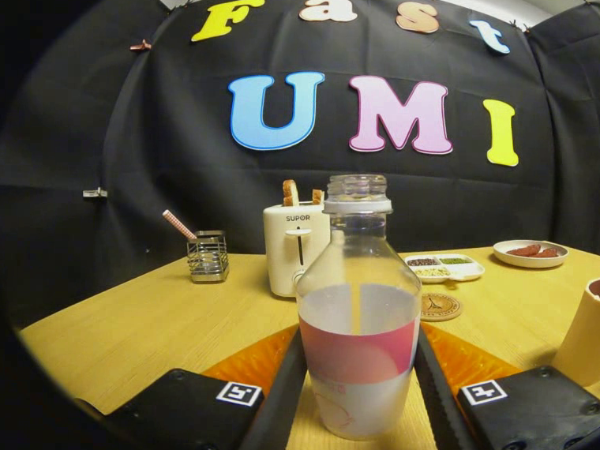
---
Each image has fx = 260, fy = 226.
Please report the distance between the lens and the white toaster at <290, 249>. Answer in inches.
15.1 in.
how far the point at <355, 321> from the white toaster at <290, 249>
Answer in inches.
11.3 in.
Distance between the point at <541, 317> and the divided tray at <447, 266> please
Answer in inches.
9.7 in.
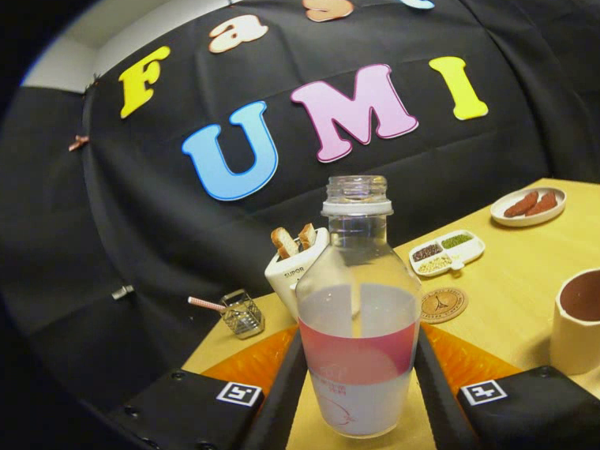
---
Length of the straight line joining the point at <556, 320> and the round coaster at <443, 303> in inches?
9.3 in.
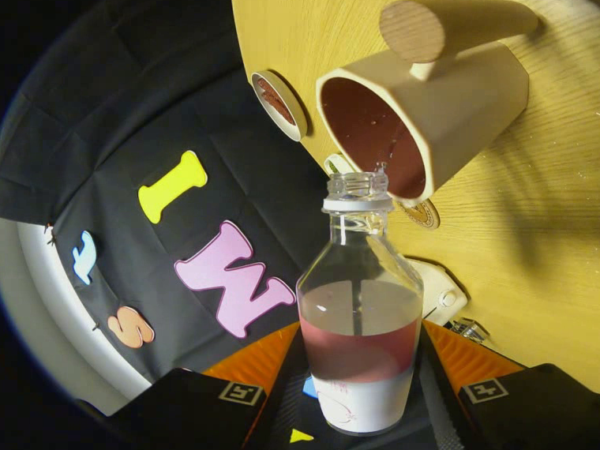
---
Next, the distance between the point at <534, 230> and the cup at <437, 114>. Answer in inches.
9.0 in.
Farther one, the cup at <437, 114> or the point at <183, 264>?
The point at <183, 264>.
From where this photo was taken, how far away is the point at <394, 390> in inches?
4.1 in.
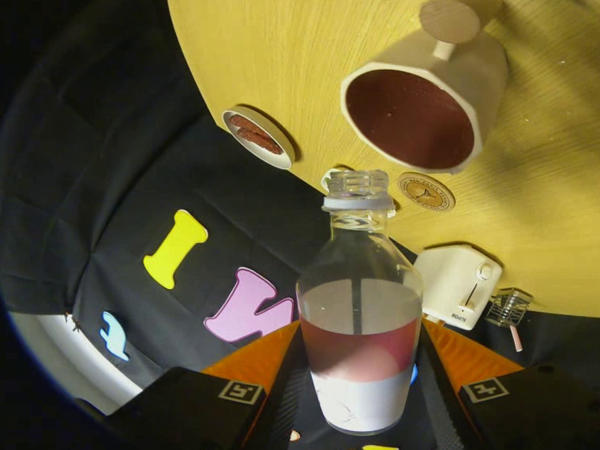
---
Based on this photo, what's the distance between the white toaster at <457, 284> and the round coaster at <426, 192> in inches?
8.0 in.
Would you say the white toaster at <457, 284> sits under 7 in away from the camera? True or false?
False.
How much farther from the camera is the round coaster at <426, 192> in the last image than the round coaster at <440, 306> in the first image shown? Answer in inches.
3.1 in.
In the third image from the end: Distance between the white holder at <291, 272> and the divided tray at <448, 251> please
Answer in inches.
13.6 in.
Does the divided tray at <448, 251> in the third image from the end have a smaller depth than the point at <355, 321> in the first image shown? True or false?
False.
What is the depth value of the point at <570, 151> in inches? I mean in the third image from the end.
23.1 in.
